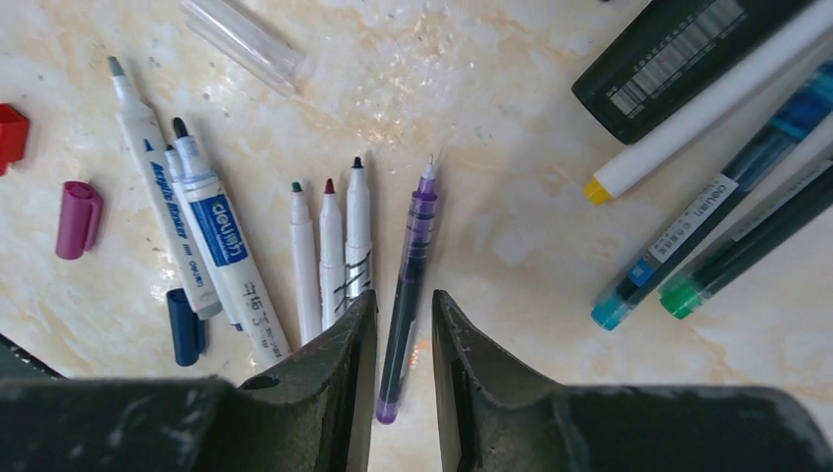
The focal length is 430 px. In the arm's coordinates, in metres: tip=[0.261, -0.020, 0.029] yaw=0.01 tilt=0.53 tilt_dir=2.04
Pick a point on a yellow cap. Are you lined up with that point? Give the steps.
Yellow cap: at (597, 194)
Going straight down, the gripper lands at: (413, 282)
Gap right in the image ≈ 0.058 m
Gap up in the image ≈ 0.040 m
Image right, in the arm's axes = (cos(yaw), sin(yaw)) = (cos(0.01), sin(0.01)) = (1.000, 0.010)
Image up, in the arm's axes = (-sin(yaw), cos(yaw)) = (-0.010, 1.000)
Move = gap right × image right + gap up × image up = 0.058 × (1.000, 0.010) + 0.040 × (-0.010, 1.000) = (0.058, 0.041) m
Goal = tip + move = (0.261, -0.020) + (0.058, 0.041) = (0.319, 0.021) m
Length of the move = √(0.058² + 0.041²) = 0.071 m
Lined up (within 0.02 m)? 0.071 ≥ 0.02, so no
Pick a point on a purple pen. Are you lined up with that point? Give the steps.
Purple pen: at (423, 197)
Going straight down, the gripper lands at: (413, 282)
Gap right in the image ≈ 0.003 m
Gap up in the image ≈ 0.034 m
Image right, in the arm's axes = (cos(yaw), sin(yaw)) = (cos(0.01), sin(0.01)) = (1.000, 0.010)
Image up, in the arm's axes = (-sin(yaw), cos(yaw)) = (-0.010, 1.000)
Move = gap right × image right + gap up × image up = 0.003 × (1.000, 0.010) + 0.034 × (-0.010, 1.000) = (0.003, 0.034) m
Goal = tip + move = (0.261, -0.020) + (0.003, 0.034) = (0.264, 0.014) m
Length of the move = √(0.003² + 0.034²) = 0.034 m
Lined up (within 0.02 m)? 0.034 ≥ 0.02, so no
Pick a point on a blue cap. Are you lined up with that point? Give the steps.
Blue cap: at (611, 310)
Going straight down, the gripper lands at: (413, 282)
Gap right in the image ≈ 0.069 m
Gap up in the image ≈ -0.001 m
Image right, in the arm's axes = (cos(yaw), sin(yaw)) = (cos(0.01), sin(0.01)) = (1.000, 0.010)
Image up, in the arm's axes = (-sin(yaw), cos(yaw)) = (-0.010, 1.000)
Move = gap right × image right + gap up × image up = 0.069 × (1.000, 0.010) + (-0.001) × (-0.010, 1.000) = (0.069, 0.000) m
Goal = tip + move = (0.261, -0.020) + (0.069, 0.000) = (0.330, -0.020) m
Length of the move = √(0.069² + 0.000²) = 0.069 m
Lined up (within 0.02 m)? 0.069 ≥ 0.02, so no
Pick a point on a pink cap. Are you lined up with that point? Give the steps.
Pink cap: at (82, 202)
Going straight down, the gripper lands at: (413, 282)
Gap right in the image ≈ -0.154 m
Gap up in the image ≈ 0.018 m
Image right, in the arm's axes = (cos(yaw), sin(yaw)) = (cos(0.01), sin(0.01)) = (1.000, 0.010)
Image up, in the arm's axes = (-sin(yaw), cos(yaw)) = (-0.010, 1.000)
Move = gap right × image right + gap up × image up = -0.154 × (1.000, 0.010) + 0.018 × (-0.010, 1.000) = (-0.154, 0.016) m
Goal = tip + move = (0.261, -0.020) + (-0.154, 0.016) = (0.107, -0.004) m
Length of the move = √((-0.154)² + 0.016²) = 0.155 m
Lined up (within 0.02 m)? 0.155 ≥ 0.02, so no
